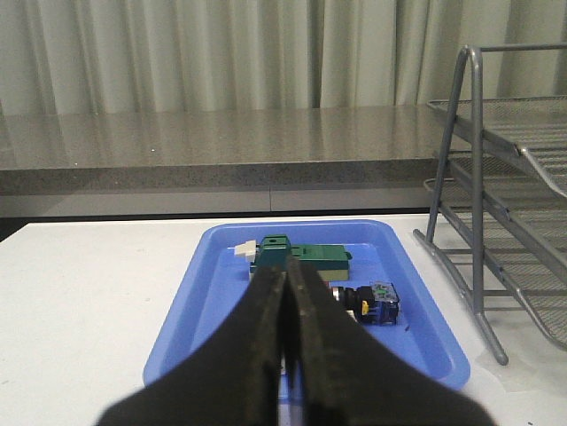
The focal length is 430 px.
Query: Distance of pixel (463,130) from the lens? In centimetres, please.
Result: 47.8
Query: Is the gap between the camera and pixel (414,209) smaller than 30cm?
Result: no
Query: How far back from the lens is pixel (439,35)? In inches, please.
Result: 46.0
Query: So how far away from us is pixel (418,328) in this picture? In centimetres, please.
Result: 42.1
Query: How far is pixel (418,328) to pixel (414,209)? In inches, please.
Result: 13.2
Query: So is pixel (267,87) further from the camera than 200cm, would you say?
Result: no
